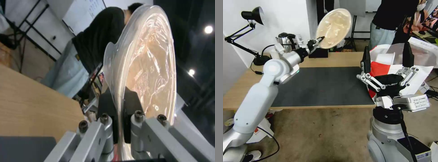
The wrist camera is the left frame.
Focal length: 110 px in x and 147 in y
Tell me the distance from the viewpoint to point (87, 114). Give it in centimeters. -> roughly 183.4 centimeters
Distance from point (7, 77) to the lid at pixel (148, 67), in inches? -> roughly 22.7 inches
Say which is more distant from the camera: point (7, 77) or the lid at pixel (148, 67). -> point (7, 77)
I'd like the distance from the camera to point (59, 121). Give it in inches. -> roughly 23.8 inches
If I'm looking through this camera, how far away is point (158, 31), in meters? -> roughly 0.178 meters
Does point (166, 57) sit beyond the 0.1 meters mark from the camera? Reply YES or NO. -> YES
